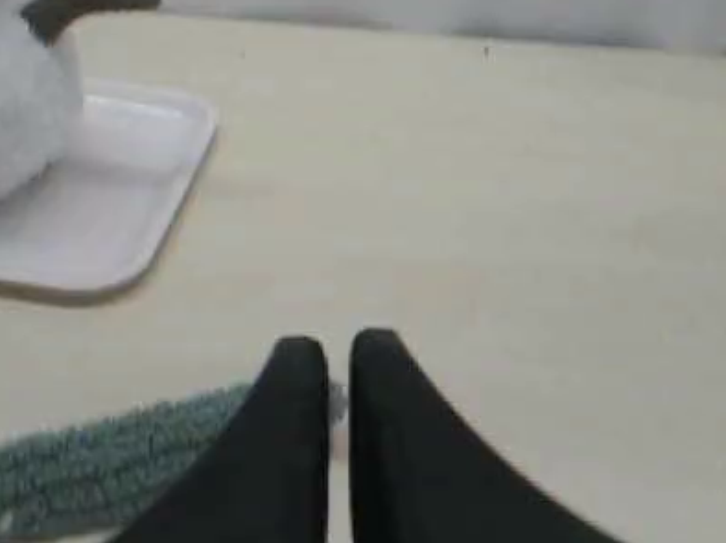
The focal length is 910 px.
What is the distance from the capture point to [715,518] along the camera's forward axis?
363 mm

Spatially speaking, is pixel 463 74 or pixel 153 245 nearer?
pixel 153 245

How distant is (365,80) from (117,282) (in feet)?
0.901

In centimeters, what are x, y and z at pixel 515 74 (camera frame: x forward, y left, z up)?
(65.4, -11.0, 14.2)

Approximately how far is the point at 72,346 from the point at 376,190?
7.79 inches

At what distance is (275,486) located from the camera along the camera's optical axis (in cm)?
8.0

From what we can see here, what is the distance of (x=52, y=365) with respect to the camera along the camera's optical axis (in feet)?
1.227

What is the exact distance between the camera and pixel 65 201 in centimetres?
46.0

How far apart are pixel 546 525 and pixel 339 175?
0.451 m

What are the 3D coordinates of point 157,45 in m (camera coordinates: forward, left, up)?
(0.619, 0.144, 0.159)

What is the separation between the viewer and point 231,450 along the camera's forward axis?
0.087 meters

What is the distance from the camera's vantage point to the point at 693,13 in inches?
27.29

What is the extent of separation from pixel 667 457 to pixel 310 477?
0.332 meters

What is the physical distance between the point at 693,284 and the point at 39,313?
0.321 metres

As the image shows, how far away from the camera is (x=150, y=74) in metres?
0.583

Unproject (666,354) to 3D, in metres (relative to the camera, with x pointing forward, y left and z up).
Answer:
(0.434, -0.138, -0.037)

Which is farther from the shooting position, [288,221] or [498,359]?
[288,221]

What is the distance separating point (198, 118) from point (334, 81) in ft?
0.375

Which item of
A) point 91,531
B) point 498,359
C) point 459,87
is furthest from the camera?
point 459,87

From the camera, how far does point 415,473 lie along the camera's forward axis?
8.2 cm

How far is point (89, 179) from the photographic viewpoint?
18.84 inches

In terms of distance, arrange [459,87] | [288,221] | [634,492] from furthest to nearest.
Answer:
[459,87] → [288,221] → [634,492]
